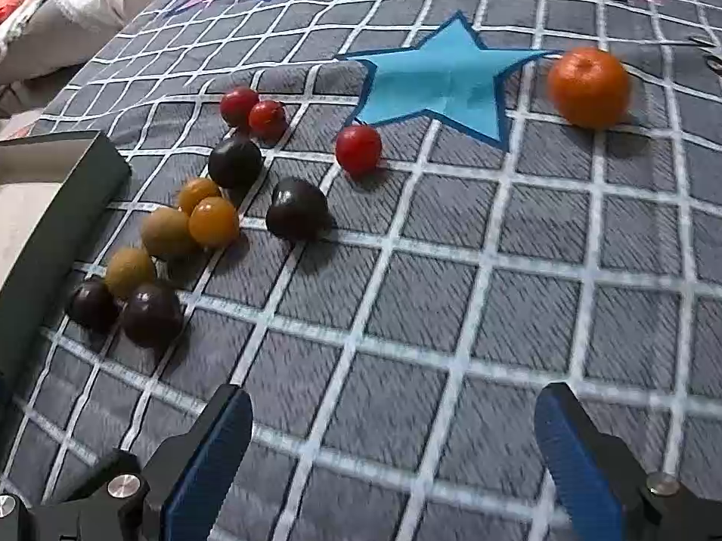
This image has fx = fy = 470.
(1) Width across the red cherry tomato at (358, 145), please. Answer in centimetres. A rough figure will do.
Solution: Around 2 centimetres across.
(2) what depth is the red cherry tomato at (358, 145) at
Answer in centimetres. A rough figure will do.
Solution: Approximately 20 centimetres.
